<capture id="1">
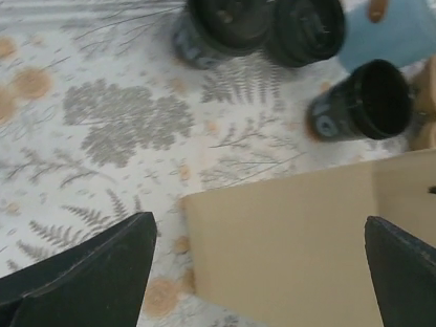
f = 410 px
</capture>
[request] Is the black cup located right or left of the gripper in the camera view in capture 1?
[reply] right
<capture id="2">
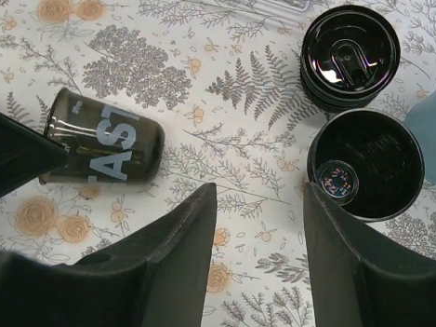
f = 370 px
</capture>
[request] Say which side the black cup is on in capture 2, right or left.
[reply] right
